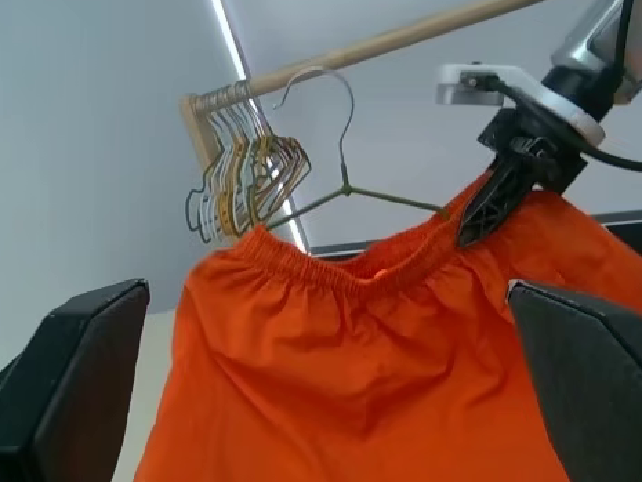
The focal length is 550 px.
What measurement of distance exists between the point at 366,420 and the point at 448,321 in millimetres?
88

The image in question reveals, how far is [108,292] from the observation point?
0.305 feet

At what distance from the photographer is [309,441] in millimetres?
352

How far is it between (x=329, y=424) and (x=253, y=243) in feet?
0.431

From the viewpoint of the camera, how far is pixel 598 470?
80mm

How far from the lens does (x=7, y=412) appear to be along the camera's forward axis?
0.200ft

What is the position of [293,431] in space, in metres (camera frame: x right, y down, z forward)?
(-0.018, 0.124, 0.348)

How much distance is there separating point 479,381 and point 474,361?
15 millimetres

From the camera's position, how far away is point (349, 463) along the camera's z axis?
0.353 meters

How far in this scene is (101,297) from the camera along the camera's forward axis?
0.286 feet

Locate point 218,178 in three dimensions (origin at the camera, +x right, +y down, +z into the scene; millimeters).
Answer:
(-151, -91, 804)

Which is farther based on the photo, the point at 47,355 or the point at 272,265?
the point at 272,265

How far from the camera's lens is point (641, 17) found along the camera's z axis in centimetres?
36.0

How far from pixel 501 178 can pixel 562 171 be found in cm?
3.9

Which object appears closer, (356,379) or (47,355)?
(47,355)

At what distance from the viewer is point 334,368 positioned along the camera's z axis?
0.360 m

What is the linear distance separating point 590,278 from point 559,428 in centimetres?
31.2

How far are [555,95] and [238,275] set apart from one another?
0.233 meters

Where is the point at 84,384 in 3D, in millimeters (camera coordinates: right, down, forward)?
(-32, 19, 70)

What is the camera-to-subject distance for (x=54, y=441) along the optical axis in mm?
62

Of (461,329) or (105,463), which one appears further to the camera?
(461,329)
